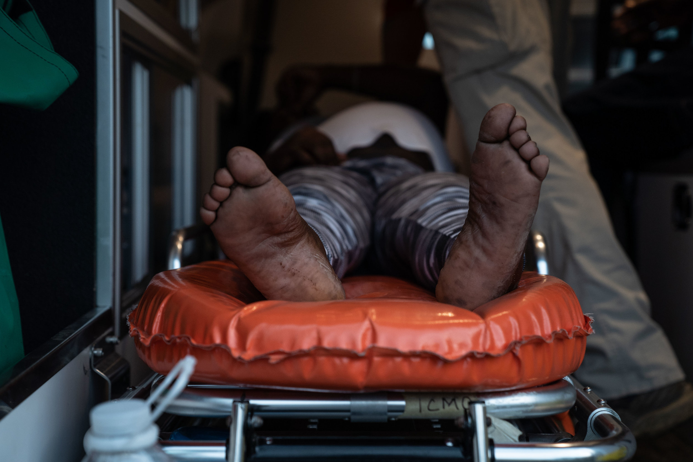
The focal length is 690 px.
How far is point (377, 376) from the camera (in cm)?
72.4
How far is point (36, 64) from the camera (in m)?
0.816
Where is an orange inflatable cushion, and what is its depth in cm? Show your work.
Position in the image: (357, 333)
Edge pixels: (132, 326), (582, 343)
Size in pixels = √((582 - 132)² + (343 - 326)²) = 450 px
Actual size ≈ 48.3 cm
Depth = focal length × actual size / size in pixels = 690 × 48.3 / 450 = 74.1 cm
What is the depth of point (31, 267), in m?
1.017
